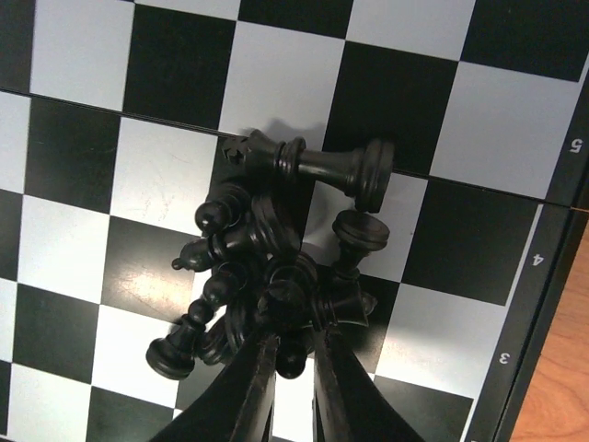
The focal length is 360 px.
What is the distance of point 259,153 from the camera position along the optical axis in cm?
9.6

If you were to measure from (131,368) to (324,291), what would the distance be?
77 mm

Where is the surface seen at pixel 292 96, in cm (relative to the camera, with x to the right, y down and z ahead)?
(-0.1, -3.5, 10.4)

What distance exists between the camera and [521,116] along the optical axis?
0.320 feet

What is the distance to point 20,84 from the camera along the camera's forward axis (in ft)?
0.372

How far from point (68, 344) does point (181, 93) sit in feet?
0.315

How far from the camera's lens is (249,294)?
10.1cm

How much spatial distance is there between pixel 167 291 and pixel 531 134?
0.388 feet

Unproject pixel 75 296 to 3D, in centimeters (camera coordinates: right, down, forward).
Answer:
(-7.5, 2.7, 12.3)

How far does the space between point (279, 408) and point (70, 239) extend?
9.0 cm

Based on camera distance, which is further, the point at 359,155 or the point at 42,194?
the point at 42,194

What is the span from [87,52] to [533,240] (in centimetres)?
14.4

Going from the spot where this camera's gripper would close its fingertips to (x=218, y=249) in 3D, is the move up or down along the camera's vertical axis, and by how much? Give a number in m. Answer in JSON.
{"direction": "up", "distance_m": 0.024}

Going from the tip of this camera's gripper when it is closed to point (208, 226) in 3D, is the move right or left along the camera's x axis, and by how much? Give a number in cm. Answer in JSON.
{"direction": "left", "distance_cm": 2.3}

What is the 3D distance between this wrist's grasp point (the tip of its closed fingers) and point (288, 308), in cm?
1.3

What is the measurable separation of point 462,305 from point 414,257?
2.1 cm

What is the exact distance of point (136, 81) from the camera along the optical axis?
0.109 meters

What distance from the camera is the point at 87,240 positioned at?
0.119 meters

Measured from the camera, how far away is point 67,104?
11.3cm

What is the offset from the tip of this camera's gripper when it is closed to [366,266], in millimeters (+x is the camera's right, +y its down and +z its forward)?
(20, -18, 13)

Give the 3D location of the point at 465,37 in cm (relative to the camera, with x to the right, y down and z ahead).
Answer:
(4.6, -4.9, 9.6)

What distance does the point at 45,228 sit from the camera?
0.120 m

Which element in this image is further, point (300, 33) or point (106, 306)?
point (106, 306)

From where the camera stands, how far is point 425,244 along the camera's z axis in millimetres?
106
